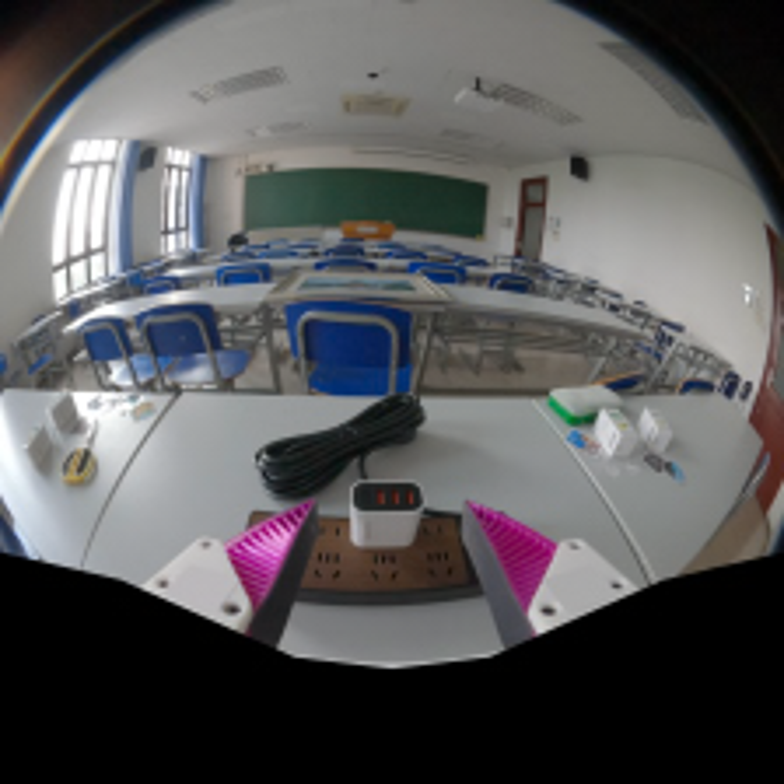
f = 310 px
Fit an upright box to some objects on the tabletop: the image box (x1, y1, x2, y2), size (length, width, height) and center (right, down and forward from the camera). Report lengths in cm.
- coiled black cable: [256, 396, 427, 497], [19.1, 5.8, 4.8], [-5.0, 6.1, 32.7] cm

